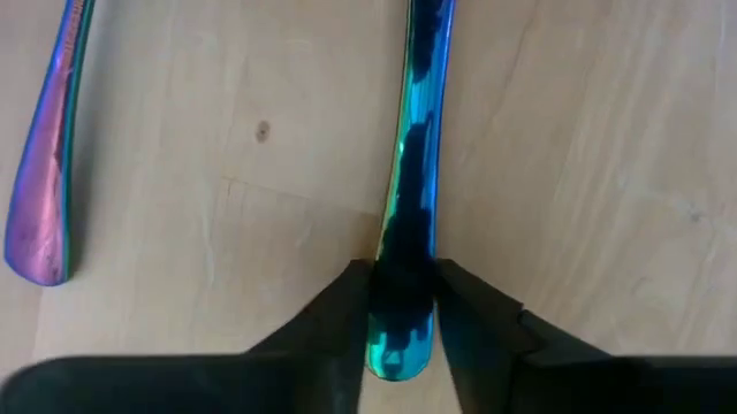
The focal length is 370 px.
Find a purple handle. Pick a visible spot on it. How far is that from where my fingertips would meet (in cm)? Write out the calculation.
Where the fingertips would meet: pixel (406, 275), depth ≈ 11.0 cm
Purple handle: pixel (47, 173), depth ≈ 10.0 cm
Forward = object depth - fingertip depth = 10.0 - 11.0 = -1.0 cm
Right of the fingertips ≈ -9.8 cm
Down from the fingertips ≈ -2.9 cm
Total distance = √(forward² + right² + down²) = √((-1.0)² + (-9.8)² + (-2.9)²) = 10.3 cm
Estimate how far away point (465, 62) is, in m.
0.10
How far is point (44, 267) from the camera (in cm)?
10.5
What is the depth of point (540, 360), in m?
0.05
